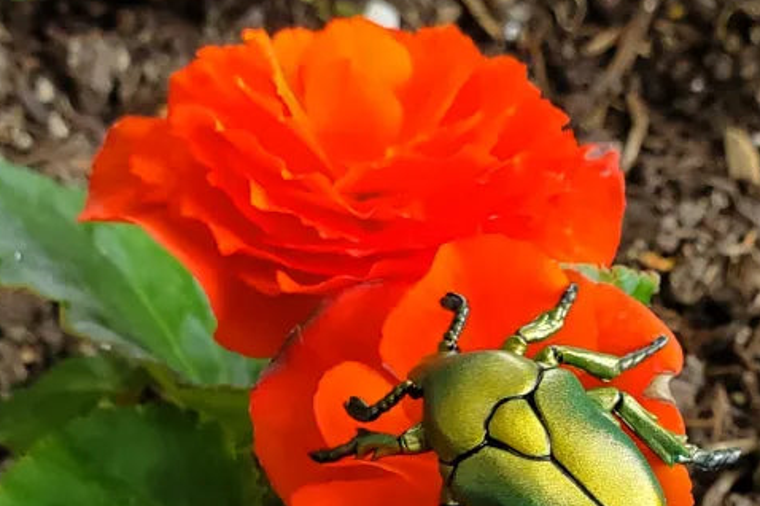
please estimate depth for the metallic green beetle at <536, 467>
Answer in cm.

Approximately 19.8 cm

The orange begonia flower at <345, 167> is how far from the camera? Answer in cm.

Approximately 22.1 cm

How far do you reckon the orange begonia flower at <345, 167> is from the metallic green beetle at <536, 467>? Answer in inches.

Approximately 1.8 in

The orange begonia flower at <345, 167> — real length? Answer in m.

Approximately 0.062 m

